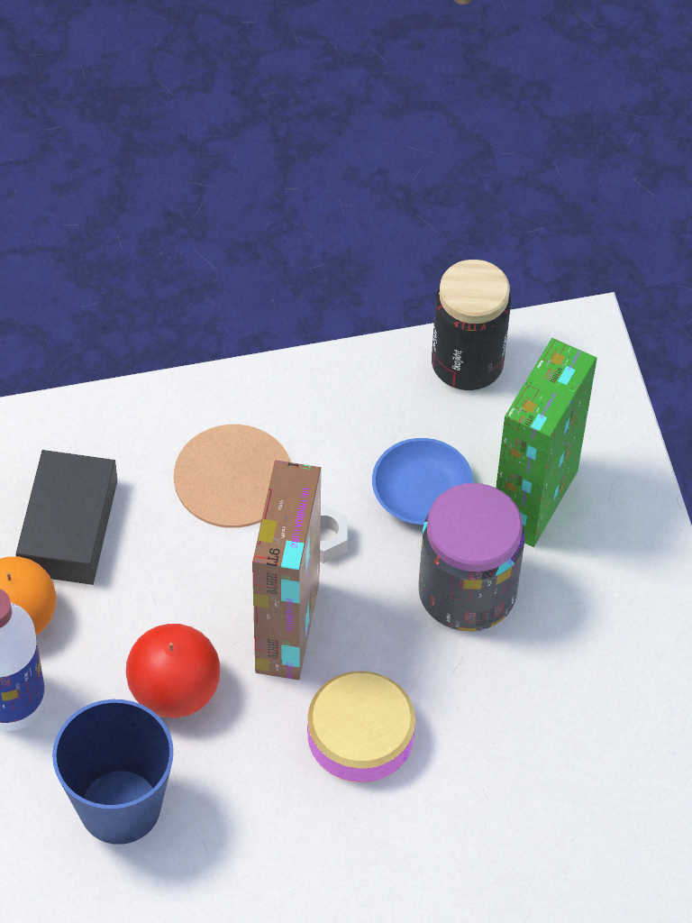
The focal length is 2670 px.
**Question:** How far off is the point at [475, 369] from whoever took this picture?
**Answer:** Depth: 2.3 m.

**Question:** How far does the camera sit from the point at [631, 625]?
**Answer:** Estimated at 2.2 m.

**Question:** Looking at this photo, what's the depth of the point at [268, 460]?
**Answer:** Its depth is about 2.3 m.

**Question:** Camera-to-point at [640, 607] range?
**Answer:** 2.2 m or so.

**Question:** Relative to the camera, is the coaster at pixel [227, 474] farther off than the point at [418, 320]? Write 1 for yes and 0 for no.
**Answer:** 0

**Question:** If you measured straight from the point at [640, 607] to the coaster at pixel [227, 474] with a ruler, what would you get?
**Answer:** They're about 0.4 m apart.

